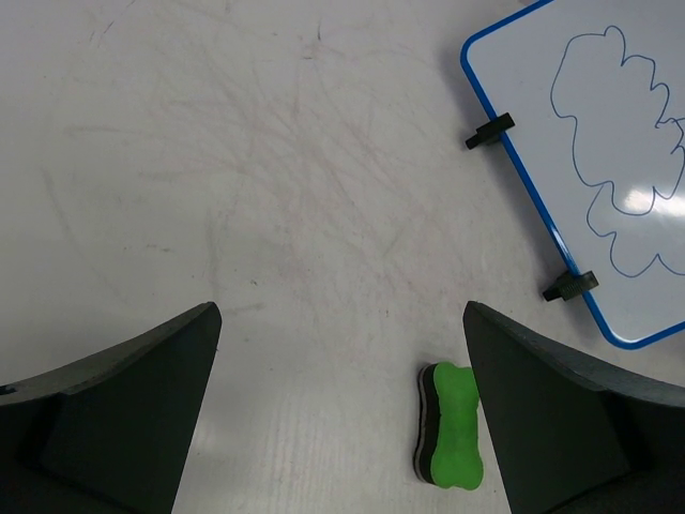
If the gripper pulled the green eraser sideways toward itself, which way would the green eraser slide, left or right, from the camera's view? left
Suppose the picture is rotated 270 degrees counterclockwise. Is the whiteboard at <585, 74> then in the top or bottom half? bottom
Which gripper side, left or right, should face the green eraser for a sideways push, as the camera sees it? right
